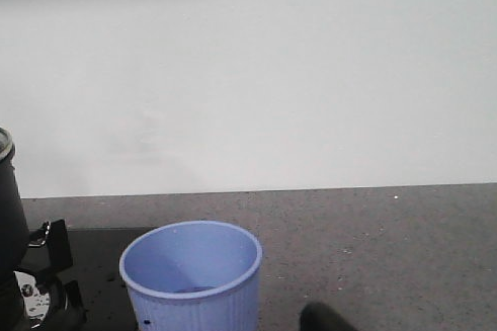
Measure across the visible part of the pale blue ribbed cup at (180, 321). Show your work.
Real span ≈ 6.8 cm
Edges: (137, 318), (255, 327)
Span in pixels = √((255 − 137)² + (327 − 318)²) = 118 px
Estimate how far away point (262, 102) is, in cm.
58.8
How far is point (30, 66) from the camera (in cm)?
59.4
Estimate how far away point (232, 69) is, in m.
0.576
